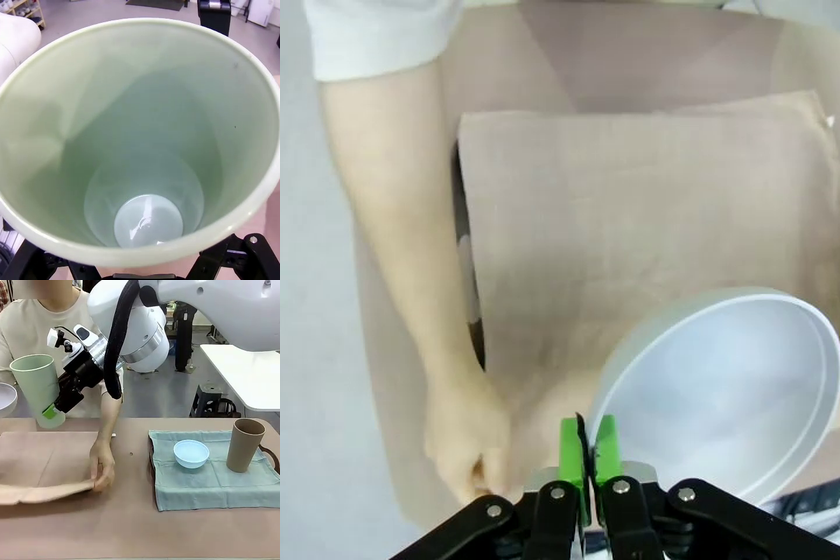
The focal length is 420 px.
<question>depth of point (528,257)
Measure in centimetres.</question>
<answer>41.4 cm</answer>
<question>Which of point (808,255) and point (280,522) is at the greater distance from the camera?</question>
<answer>Point (280,522)</answer>
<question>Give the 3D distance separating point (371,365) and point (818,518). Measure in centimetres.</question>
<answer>88.5 cm</answer>
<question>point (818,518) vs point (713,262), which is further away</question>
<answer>Point (818,518)</answer>
